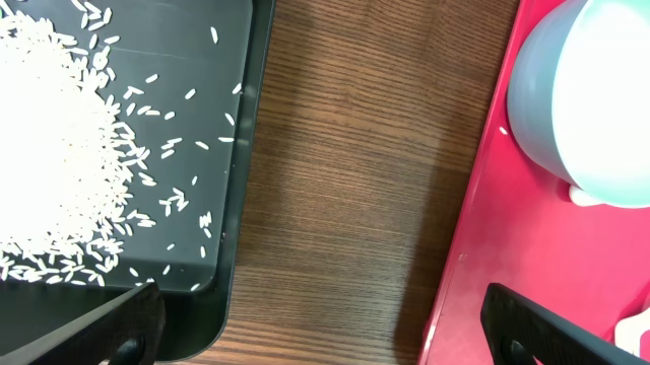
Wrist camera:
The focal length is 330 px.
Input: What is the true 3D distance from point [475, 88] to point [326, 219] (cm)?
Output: 11.4
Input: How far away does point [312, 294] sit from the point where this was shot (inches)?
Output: 7.9
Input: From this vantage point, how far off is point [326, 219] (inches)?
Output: 7.5
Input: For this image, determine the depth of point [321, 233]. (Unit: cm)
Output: 19.2
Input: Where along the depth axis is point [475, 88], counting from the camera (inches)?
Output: 7.4
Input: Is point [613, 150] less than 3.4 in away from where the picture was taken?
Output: No
